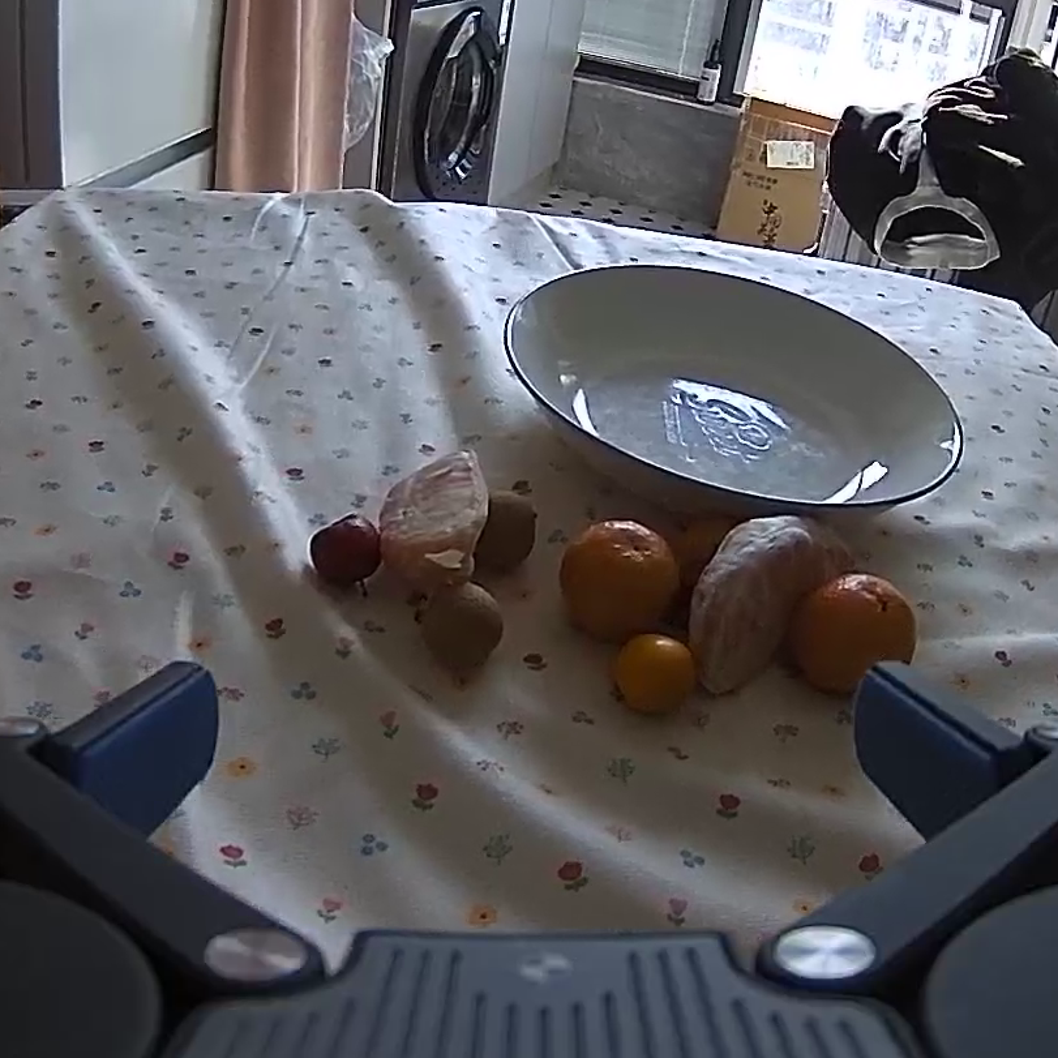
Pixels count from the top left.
Measure the width of the small brown round fruit at (459, 626) from the image. Give it in centimeters.
Answer: 2.5 centimeters
What's the range from the camera to the small brown round fruit at (459, 626), in centimeters?
Answer: 28.6 centimeters
What distance is there between the peeled pink pomelo segment at (431, 519) and the small brown round fruit at (459, 626), in centimeters?
Answer: 3.8 centimeters
